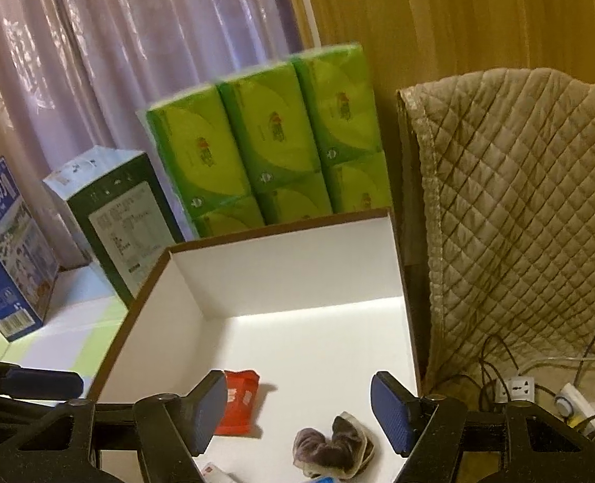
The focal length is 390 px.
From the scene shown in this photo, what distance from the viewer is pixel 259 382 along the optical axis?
0.383 metres

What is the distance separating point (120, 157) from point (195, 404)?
486 mm

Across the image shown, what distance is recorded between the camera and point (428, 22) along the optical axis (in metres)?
0.459

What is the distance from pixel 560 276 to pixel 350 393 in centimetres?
46.8

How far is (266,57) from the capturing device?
123.9 centimetres

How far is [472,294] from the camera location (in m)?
0.582

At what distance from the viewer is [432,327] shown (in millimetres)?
612

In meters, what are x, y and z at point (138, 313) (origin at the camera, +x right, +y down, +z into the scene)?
(-0.152, 0.066, 0.351)

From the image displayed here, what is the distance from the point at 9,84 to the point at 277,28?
1145mm

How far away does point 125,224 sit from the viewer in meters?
0.491

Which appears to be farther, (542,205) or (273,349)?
(542,205)

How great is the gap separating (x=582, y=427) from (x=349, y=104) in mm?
610

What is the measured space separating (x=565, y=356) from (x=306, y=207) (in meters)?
0.582

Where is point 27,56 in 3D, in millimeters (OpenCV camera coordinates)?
(-1078, -788, 1190)

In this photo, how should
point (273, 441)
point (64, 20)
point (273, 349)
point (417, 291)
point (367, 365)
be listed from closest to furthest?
1. point (273, 441)
2. point (367, 365)
3. point (273, 349)
4. point (417, 291)
5. point (64, 20)

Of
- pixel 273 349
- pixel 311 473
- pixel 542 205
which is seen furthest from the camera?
pixel 542 205

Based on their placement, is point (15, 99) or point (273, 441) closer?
point (273, 441)

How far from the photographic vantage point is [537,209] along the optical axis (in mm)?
526

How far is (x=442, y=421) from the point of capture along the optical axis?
0.253 ft

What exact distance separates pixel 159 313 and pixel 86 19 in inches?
52.54

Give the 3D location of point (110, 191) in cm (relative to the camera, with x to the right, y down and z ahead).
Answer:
(-23.8, -6.9, 46.5)

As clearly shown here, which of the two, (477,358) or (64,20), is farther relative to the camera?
(64,20)

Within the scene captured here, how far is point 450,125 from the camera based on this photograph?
480 millimetres
